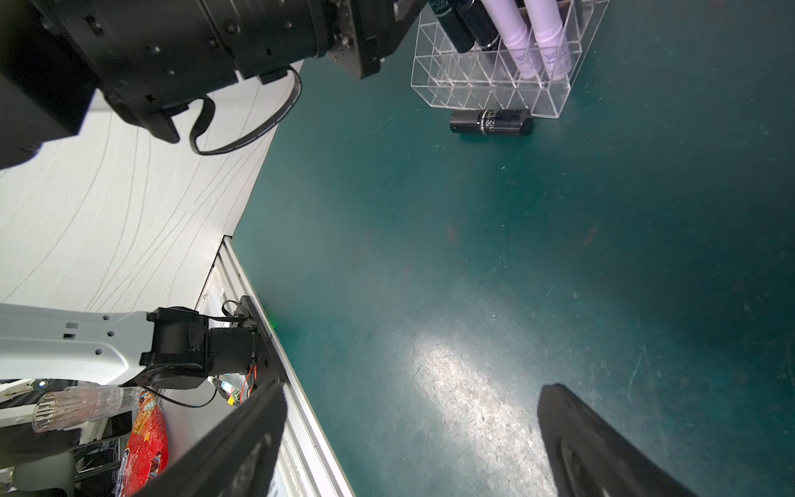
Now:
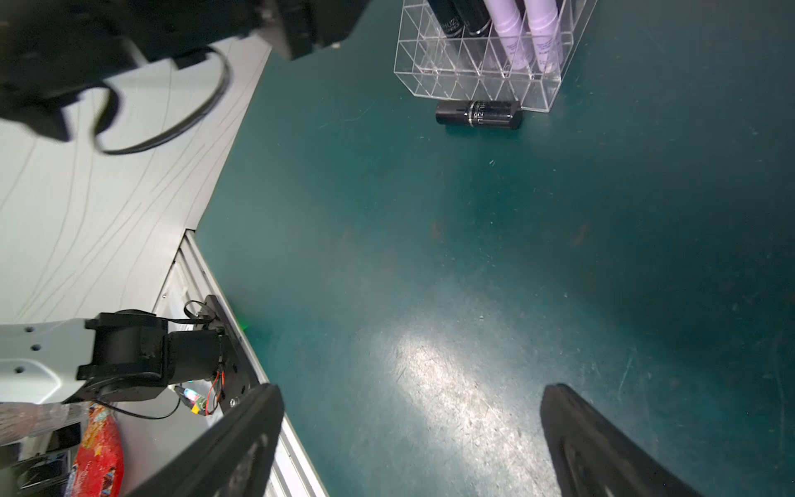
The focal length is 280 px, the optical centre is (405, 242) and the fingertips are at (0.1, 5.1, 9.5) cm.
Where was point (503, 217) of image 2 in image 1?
[514, 220]
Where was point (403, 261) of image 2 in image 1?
[419, 264]
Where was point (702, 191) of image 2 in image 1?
[711, 191]
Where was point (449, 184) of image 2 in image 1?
[463, 189]
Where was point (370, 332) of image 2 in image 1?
[389, 331]
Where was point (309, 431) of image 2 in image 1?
[333, 423]
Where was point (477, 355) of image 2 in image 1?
[489, 353]
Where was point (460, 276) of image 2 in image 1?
[473, 277]
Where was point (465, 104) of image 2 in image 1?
[478, 114]
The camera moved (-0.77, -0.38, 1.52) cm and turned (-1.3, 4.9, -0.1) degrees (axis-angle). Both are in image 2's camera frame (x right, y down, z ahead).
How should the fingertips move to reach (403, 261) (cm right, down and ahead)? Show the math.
Match in image 1: (419, 264)
Lens distortion: small
Corrected for the turn = (419, 264) rotated by (1.3, -4.9, 0.1) degrees = (395, 258)
Parallax in x = 395 - 403 = -8 px, too small to triangulate
Estimated depth ~ 27.4 cm
Right of the camera ~ -0.2 cm
Down from the camera ~ 1.7 cm
Offset = (right, down, depth) - fingertips = (-0.2, 1.7, 27.4) - (0.1, 5.1, 9.5) = (-0.3, -3.4, 17.9) cm
Would the fingertips close on that exact spot? no
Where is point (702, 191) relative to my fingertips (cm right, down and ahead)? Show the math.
Match in image 1: (711, 191)
Lens distortion: small
Corrected for the turn = (711, 191) rotated by (1.3, -4.9, 0.1) degrees = (664, 189)
Parallax in x = 664 - 702 = -38 px
Pixels from centre = 664 - 405 = 259 px
Depth = (focal length * move right - pixels from centre * move ahead) / parallax = (280 * (-0.77) - 259 * 1.52) / (-38) = (-215.6 - 393.68) / (-38) = -609.28 / (-38) = 16.0 cm
Right of the camera ~ 17.1 cm
Down from the camera ~ -2.8 cm
Offset = (right, down, depth) - fingertips = (17.1, -2.8, 16.0) - (0.1, 5.1, 9.5) = (17.0, -7.9, 6.5) cm
Would the fingertips close on that exact spot? no
